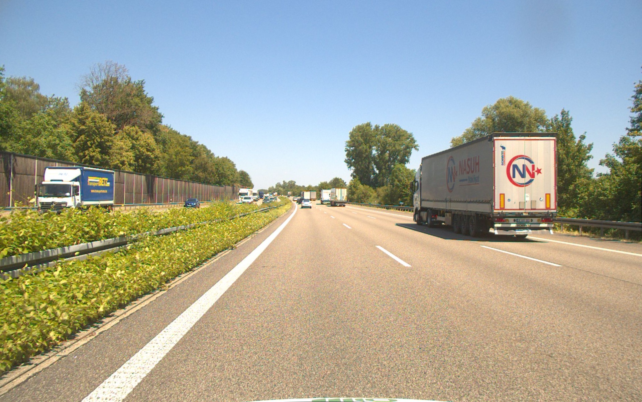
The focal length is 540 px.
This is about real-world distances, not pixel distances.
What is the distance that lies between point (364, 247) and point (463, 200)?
883cm

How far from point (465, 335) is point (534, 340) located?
764 millimetres

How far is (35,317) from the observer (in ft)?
18.2

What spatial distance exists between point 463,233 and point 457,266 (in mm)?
12796

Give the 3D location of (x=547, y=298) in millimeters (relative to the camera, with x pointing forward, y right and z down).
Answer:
(8671, 3550, 1543)

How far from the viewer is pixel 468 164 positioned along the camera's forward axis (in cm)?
2440

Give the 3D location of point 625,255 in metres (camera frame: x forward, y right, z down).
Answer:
(15.77, 8.75, 1.61)

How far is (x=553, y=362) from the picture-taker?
16.8 feet

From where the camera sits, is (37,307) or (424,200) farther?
(424,200)

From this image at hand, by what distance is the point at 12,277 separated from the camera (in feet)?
22.5

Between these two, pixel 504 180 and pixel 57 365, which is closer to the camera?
pixel 57 365

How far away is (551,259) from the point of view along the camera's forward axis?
47.7ft

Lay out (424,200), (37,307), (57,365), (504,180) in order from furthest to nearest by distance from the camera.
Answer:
(424,200), (504,180), (37,307), (57,365)

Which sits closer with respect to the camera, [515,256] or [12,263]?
[12,263]

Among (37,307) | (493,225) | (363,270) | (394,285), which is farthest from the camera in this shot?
(493,225)

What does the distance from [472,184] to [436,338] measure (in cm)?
1854

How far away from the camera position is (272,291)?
906cm

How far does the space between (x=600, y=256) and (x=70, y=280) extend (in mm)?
13928

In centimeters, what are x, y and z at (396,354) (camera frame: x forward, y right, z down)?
(543, 71, 150)

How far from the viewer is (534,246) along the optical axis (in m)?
18.8

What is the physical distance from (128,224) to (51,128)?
50.0m

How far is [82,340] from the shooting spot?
19.8 ft

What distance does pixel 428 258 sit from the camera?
1466 cm
